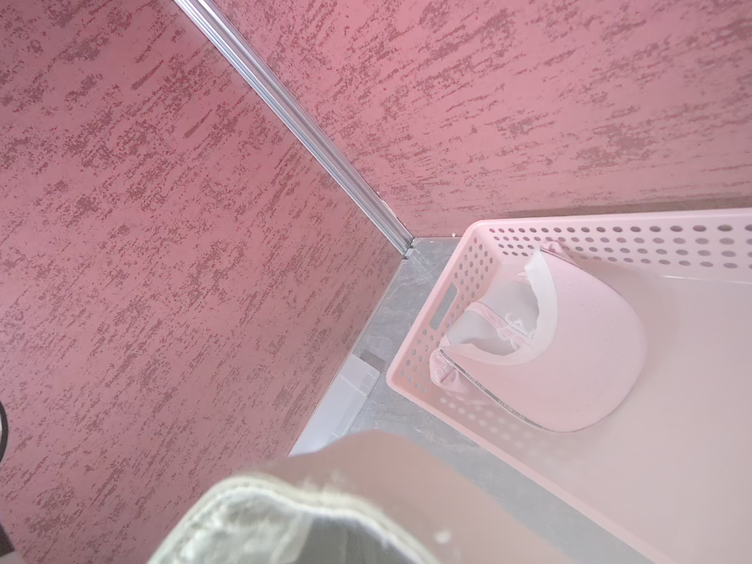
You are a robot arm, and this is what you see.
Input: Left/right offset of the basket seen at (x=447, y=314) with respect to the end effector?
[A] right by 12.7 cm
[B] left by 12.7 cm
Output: A
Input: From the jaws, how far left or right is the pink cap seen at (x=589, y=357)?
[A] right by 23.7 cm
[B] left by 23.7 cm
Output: A
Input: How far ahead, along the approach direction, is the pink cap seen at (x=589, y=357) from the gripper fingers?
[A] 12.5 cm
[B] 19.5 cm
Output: B
